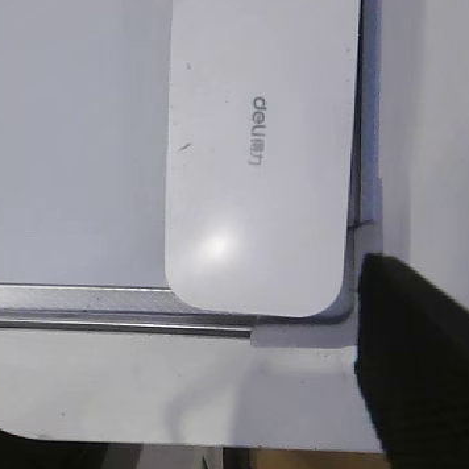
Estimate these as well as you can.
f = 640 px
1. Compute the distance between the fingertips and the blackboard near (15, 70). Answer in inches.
~6.6 in
